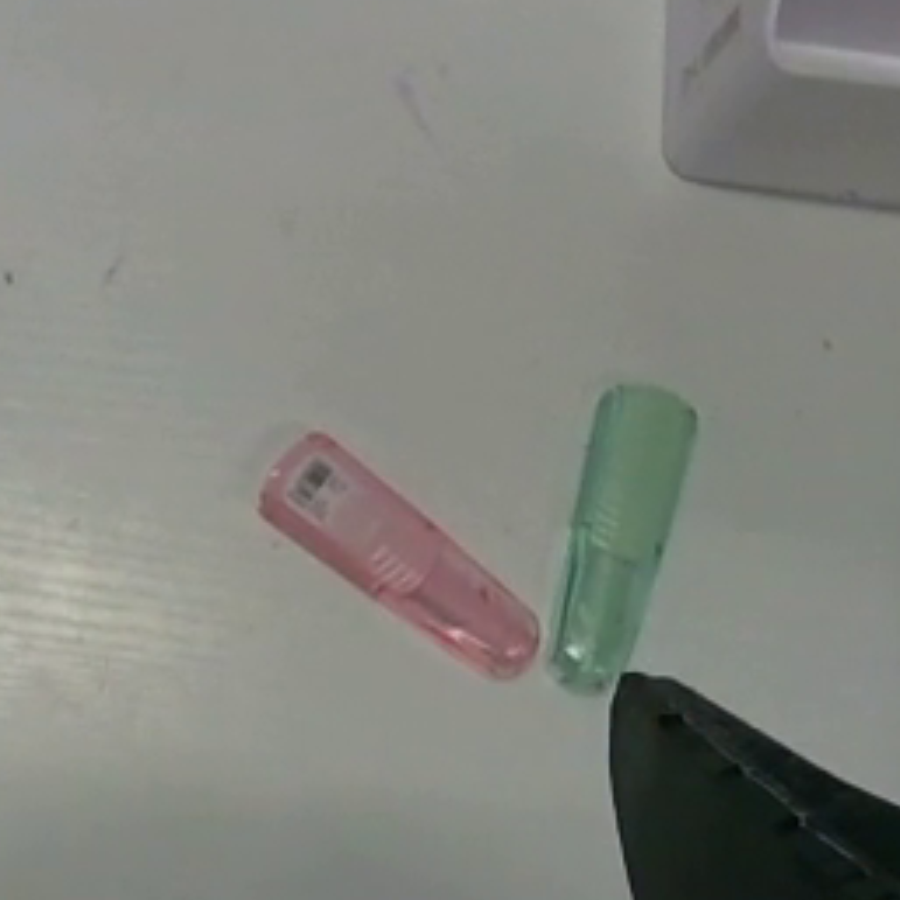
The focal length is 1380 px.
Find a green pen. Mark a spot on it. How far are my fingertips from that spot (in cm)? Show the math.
Where the fingertips would meet: at (231, 699), depth ≈ 14.9 cm
Green pen: at (642, 428), depth ≈ 37.3 cm
Forward = object depth - fingertip depth = 37.3 - 14.9 = 22.4 cm
Right of the fingertips ≈ 10.2 cm
Down from the fingertips ≈ -4.8 cm
Total distance = √(forward² + right² + down²) = √(22.4² + 10.2² + (-4.8)²) = 25.1 cm
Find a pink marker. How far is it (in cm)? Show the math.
Location: (323, 495)
Opposite edges: (280, 464), (532, 665)
Size in pixels = √((532 - 280)² + (665 - 464)²) = 322 px
True size ≈ 8.6 cm
Distance from the camera = focal length · true size / size in pixels = 1380 · 8.6 / 322 = 36.9 cm
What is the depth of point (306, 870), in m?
0.360
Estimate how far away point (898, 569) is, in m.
0.389
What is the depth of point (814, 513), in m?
0.388
